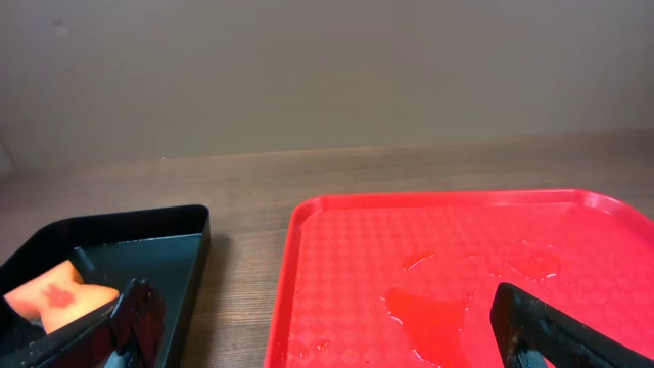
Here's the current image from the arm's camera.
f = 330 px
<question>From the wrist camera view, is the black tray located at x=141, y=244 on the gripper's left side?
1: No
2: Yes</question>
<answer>2: Yes</answer>
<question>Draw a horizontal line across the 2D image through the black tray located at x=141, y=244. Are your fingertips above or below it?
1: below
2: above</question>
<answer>1: below</answer>
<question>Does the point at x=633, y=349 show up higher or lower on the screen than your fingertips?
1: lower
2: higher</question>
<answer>1: lower</answer>
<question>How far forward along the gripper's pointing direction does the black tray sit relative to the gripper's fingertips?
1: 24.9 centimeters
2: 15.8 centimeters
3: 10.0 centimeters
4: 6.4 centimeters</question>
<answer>1: 24.9 centimeters</answer>
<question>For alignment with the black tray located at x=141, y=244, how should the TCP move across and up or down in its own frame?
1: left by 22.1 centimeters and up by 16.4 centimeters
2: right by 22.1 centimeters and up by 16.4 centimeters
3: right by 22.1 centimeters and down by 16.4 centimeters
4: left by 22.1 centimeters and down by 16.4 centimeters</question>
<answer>4: left by 22.1 centimeters and down by 16.4 centimeters</answer>
